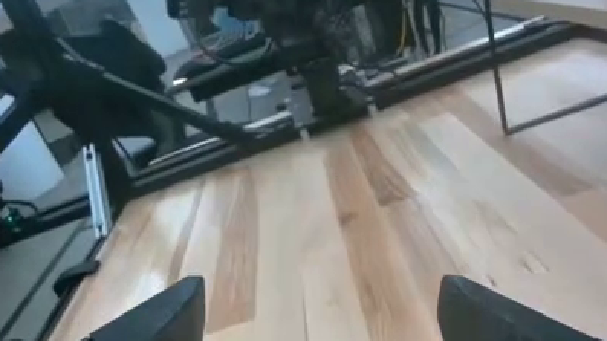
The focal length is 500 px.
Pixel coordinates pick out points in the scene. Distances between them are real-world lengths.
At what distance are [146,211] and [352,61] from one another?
0.381 m

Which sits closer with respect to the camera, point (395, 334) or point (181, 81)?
point (395, 334)

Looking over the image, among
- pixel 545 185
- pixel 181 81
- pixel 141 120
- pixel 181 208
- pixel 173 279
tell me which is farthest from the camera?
pixel 181 81

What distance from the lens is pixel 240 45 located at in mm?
1324

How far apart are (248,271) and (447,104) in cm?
37.5

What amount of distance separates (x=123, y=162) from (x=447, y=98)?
1.632 feet

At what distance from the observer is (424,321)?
0.336m

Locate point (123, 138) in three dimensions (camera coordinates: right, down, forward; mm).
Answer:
(-283, -50, 768)

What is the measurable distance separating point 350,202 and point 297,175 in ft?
0.440

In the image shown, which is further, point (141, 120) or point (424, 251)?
point (141, 120)

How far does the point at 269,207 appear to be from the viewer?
588mm

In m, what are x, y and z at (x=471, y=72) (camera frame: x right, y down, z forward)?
(0.247, -0.143, 0.760)

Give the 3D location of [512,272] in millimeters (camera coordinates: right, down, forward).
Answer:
(147, 73, 353)

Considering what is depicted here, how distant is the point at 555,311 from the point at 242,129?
1.793ft

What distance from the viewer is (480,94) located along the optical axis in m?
0.680

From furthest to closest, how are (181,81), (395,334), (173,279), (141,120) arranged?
(181,81) → (141,120) → (173,279) → (395,334)

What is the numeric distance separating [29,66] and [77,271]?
34.6cm

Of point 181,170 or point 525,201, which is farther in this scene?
point 181,170

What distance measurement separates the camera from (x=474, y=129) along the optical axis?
58.7 cm

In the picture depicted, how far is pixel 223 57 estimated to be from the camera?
128.4cm

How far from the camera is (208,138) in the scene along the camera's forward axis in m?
0.832

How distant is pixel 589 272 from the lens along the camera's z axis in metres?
0.329

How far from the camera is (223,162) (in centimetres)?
78.0
